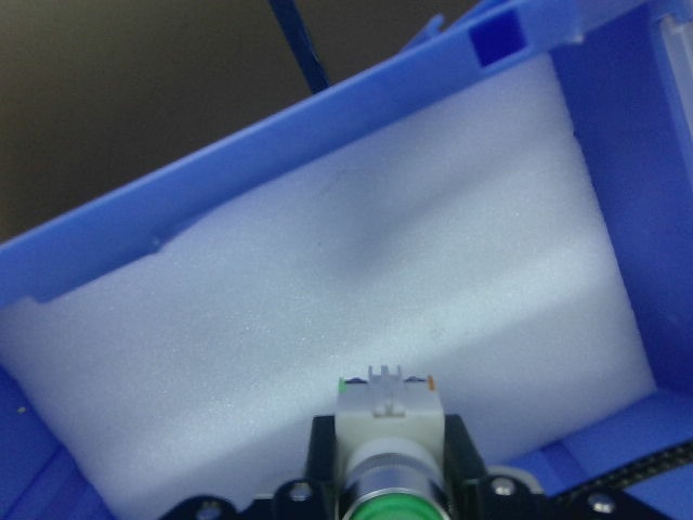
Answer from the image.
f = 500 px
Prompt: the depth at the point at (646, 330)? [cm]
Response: That's 25.5 cm.

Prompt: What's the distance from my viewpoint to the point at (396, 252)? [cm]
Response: It's about 24.4 cm away.

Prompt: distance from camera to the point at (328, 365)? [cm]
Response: Close to 25.3 cm.

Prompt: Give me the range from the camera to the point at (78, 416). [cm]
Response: Its depth is about 24.8 cm.

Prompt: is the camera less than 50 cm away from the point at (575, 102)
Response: Yes

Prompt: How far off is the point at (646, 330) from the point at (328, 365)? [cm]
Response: Approximately 16.3 cm.

